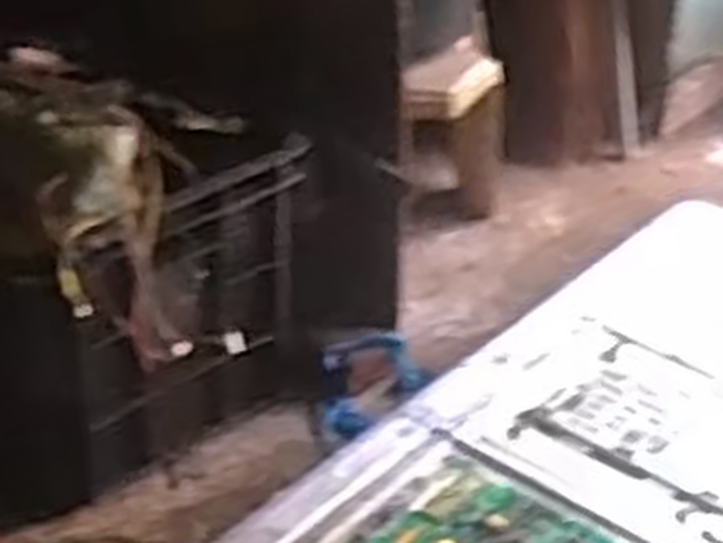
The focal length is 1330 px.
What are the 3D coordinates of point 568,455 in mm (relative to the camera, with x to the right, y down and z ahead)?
(209, 185, 1325)

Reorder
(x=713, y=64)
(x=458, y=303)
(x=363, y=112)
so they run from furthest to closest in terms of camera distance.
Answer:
(x=713, y=64), (x=458, y=303), (x=363, y=112)

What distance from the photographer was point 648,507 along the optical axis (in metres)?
1.264

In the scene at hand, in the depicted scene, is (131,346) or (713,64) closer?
(131,346)

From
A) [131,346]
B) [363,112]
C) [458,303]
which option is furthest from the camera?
[458,303]

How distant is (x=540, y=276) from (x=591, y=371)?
24.5 cm

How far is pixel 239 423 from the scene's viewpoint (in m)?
1.402

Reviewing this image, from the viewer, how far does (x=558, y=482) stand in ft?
4.241

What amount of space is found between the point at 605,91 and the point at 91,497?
3.164 feet

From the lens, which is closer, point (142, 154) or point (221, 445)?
point (142, 154)

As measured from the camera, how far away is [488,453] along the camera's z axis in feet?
4.353

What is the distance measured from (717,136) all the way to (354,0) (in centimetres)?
86.6

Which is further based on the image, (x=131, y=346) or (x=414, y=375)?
(x=414, y=375)

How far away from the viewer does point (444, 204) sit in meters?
1.710

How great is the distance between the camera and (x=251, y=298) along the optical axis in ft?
4.368

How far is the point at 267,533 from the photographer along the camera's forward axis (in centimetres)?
124.1

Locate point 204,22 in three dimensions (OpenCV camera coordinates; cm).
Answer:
(-15.6, -24.8, 138.8)

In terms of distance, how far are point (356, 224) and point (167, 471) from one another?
32.0 centimetres

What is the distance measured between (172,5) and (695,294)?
2.259 ft

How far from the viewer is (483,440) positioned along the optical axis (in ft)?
4.422

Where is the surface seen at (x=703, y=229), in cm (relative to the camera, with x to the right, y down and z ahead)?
(44.9, -5.6, 173.1)

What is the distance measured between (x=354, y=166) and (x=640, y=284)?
43.6 centimetres

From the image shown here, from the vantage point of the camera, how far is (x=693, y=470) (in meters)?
1.311
